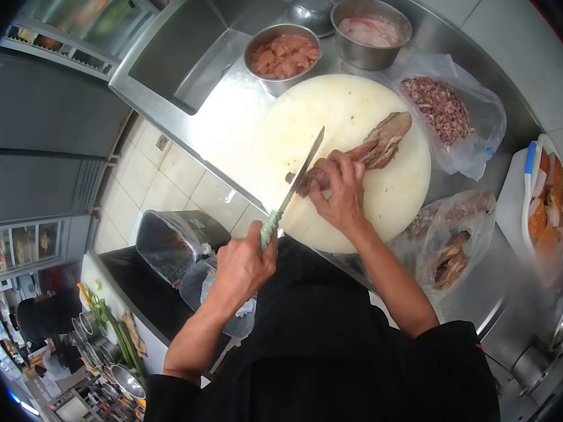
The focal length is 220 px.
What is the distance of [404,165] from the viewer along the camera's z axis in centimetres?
37.7

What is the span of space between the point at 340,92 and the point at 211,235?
3.175 ft

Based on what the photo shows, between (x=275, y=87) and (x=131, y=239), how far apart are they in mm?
1681

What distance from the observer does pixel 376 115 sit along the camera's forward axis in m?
0.37

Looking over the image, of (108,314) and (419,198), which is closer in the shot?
(419,198)

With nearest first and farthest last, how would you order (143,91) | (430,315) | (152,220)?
(430,315)
(143,91)
(152,220)

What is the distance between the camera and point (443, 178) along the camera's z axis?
44.0 cm

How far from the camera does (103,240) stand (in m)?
1.48

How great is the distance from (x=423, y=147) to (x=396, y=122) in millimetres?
90

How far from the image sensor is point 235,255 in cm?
28.8

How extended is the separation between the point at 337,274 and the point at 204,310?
32.9 centimetres

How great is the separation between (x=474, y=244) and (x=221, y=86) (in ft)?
2.75

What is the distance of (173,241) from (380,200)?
1.22 m

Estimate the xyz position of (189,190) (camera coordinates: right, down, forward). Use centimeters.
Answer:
(-63.0, -13.7, 138.9)

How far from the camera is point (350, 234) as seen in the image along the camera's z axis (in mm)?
357

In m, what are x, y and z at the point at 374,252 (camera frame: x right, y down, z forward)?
(0.159, 0.072, 0.339)

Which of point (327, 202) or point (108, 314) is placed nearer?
point (327, 202)

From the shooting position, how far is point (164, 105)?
0.55 m

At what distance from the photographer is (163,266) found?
0.99m

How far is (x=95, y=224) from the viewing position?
141.5cm

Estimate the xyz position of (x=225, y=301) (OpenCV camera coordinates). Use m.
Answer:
(-0.079, 0.127, 0.278)

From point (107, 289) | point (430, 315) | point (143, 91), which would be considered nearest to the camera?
point (430, 315)
